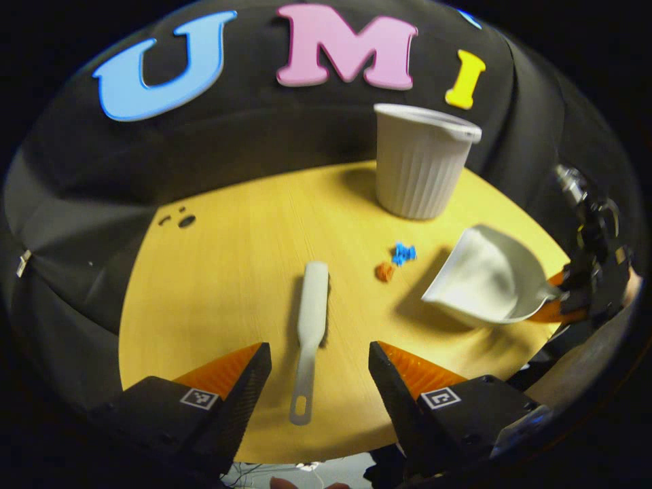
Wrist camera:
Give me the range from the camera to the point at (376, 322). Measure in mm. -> 285 millimeters.
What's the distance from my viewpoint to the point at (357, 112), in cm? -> 44.8 centimeters.
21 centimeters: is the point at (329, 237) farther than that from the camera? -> Yes.
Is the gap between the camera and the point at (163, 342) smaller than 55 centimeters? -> Yes.
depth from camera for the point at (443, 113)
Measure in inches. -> 19.4 inches.
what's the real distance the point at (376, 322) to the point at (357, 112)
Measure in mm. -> 527 millimeters.
